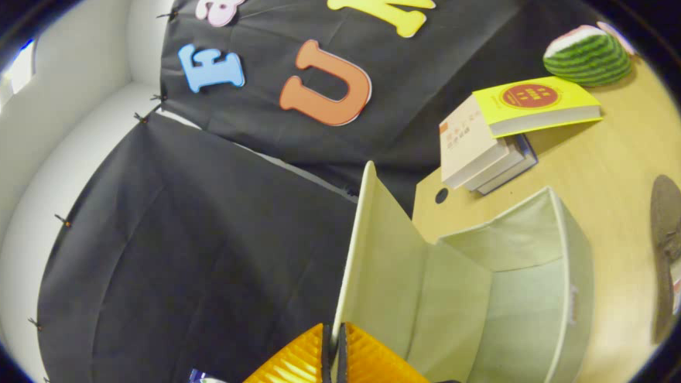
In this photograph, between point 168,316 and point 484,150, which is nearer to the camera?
point 484,150

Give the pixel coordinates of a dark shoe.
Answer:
(671, 247)

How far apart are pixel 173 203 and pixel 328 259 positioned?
0.668 m

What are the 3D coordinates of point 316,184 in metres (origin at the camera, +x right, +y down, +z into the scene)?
(-0.100, -0.035, 1.063)

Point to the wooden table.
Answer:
(601,169)

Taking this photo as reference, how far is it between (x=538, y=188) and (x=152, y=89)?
1.478 meters

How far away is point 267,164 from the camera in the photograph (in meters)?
1.020

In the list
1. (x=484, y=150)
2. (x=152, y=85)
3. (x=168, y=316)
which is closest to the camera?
(x=484, y=150)

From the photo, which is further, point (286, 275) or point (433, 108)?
point (286, 275)

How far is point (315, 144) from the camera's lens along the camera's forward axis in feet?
3.083

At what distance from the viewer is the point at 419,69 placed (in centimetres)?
62.8

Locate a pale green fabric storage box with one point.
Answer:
(524, 285)

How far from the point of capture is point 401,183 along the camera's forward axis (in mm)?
994

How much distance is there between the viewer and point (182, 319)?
0.607 meters

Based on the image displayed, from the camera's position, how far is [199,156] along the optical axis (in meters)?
0.927

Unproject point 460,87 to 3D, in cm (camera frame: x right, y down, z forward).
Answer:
(36.4, -37.4, 62.8)

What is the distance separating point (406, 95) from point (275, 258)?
788 mm

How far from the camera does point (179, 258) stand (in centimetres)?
71.3

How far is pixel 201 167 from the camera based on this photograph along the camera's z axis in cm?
90.9

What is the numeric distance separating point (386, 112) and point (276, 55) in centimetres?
42.5
